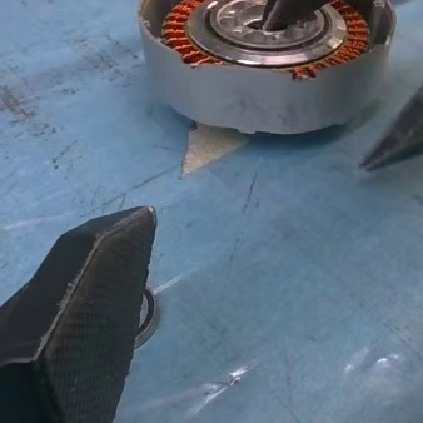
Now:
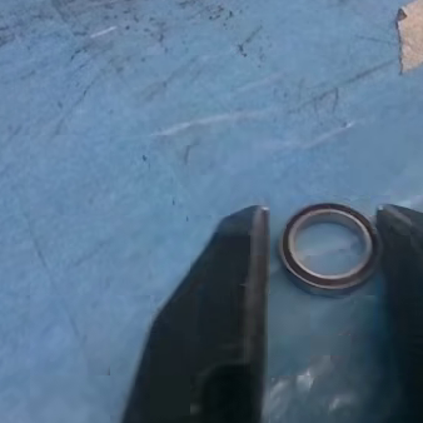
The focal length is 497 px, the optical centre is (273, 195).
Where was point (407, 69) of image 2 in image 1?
[186, 173]
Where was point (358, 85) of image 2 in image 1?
[142, 190]
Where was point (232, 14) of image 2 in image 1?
[54, 130]
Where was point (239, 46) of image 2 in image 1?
[53, 160]
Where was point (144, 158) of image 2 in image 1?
out of view
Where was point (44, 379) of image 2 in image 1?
out of view
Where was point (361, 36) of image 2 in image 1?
[155, 147]
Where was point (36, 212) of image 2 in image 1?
out of view
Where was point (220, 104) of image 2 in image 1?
[25, 211]
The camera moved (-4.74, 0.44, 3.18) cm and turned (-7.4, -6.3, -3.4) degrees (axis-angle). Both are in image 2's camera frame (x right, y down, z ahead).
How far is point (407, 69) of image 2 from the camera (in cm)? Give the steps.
Match in image 1: (186, 173)
Lens distortion: small
Corrected for the turn = (186, 173) rotated by (7.4, 6.3, 3.4) degrees = (244, 105)
Parallax in x = 244 - 407 = -163 px
Pixels from centre = 244 - 273 = -29 px
Depth = (focal length · move right - pixels from centre · move ahead) / parallax = (497 · (-4.74) - (-29) · 3.18) / (-163) = (-2355.78 - (-92.22)) / (-163) = -2263.56 / (-163) = 13.9 cm
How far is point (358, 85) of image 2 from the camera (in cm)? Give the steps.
Match in image 1: (142, 190)
Lens distortion: small
Corrected for the turn = (142, 190) rotated by (7.4, 6.3, 3.4) degrees = (200, 120)
Parallax in x = 200 - 358 = -158 px
Pixels from centre = 200 - 273 = -73 px
Depth = (focal length · move right - pixels from centre · move ahead) / parallax = (497 · (-4.74) - (-73) · 3.18) / (-158) = (-2355.78 - (-232.14)) / (-158) = -2123.64 / (-158) = 13.4 cm
